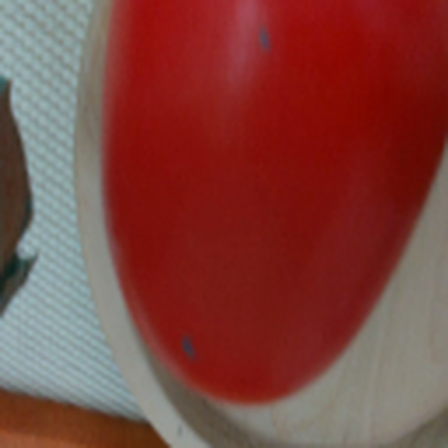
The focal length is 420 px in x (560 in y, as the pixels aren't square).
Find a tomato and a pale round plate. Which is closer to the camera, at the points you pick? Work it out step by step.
Tomato: at (271, 166), depth ≈ 4.7 cm
Pale round plate: at (393, 379), depth ≈ 11.3 cm
Comparison: 4.7 < 11.3
Closer to the camera: tomato
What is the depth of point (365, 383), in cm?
11.3
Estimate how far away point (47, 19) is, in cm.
9.3
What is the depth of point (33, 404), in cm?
12.3
